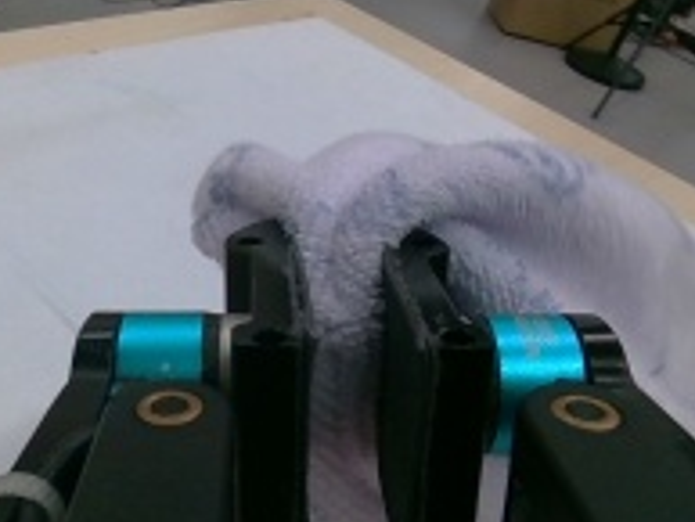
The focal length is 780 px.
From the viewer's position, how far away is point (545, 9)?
2.628 metres

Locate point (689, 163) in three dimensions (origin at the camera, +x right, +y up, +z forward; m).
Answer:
(0.902, 0.261, 2.200)

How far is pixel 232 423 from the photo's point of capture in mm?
70

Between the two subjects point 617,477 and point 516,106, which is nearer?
point 617,477

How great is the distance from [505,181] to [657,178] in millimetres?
443

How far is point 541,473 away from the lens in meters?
0.071

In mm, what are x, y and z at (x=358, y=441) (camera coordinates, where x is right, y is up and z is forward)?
(1, -24, 107)

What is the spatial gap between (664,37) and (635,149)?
98.9 cm

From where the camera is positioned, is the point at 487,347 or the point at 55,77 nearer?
the point at 487,347

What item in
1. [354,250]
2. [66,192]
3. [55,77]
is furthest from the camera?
[55,77]

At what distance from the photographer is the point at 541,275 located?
0.429 ft

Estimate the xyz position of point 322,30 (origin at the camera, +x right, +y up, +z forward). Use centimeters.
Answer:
(-1.9, 16.2, 54.5)

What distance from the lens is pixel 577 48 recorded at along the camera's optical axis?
265.1 centimetres

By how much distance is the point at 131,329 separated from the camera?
86 millimetres

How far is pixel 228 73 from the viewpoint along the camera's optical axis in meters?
0.441

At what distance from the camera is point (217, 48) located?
1.523ft

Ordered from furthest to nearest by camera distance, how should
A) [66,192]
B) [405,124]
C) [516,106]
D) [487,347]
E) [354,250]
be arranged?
[516,106]
[405,124]
[66,192]
[354,250]
[487,347]

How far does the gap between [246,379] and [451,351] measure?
21 millimetres

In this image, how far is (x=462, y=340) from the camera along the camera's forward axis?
83mm

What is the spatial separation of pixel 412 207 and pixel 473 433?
4.2 cm

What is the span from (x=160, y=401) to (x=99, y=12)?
2.120 metres

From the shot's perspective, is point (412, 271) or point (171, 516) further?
point (412, 271)

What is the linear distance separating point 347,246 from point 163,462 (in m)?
0.051
